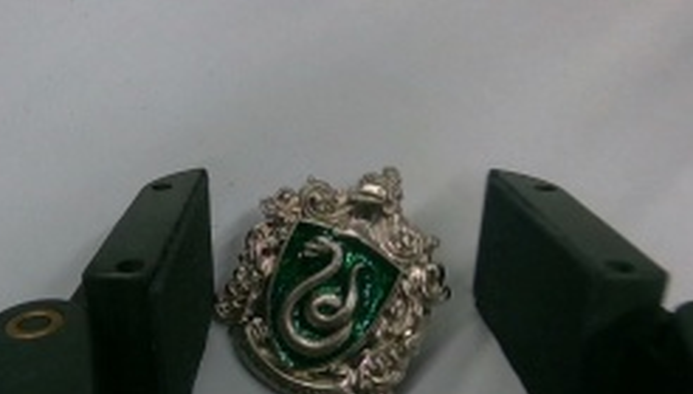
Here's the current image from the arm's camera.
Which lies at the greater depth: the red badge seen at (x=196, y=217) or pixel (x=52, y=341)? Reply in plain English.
I don't see the red badge anywhere in the frame.
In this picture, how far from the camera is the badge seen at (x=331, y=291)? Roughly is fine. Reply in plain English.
The badge seen at (x=331, y=291) sits about 101 millimetres away.
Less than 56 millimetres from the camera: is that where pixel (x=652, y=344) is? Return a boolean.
False
